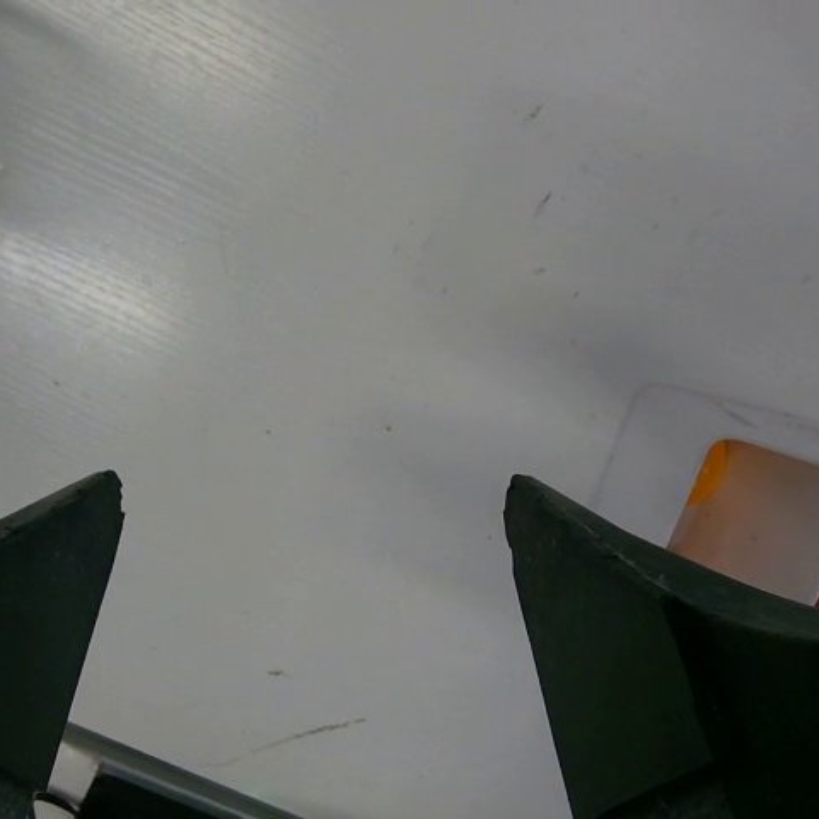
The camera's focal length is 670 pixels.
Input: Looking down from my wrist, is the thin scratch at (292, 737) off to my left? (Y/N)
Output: Y.
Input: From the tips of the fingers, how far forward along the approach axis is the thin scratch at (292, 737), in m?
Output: 0.018 metres.
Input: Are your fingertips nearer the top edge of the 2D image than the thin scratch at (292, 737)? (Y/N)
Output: Y.
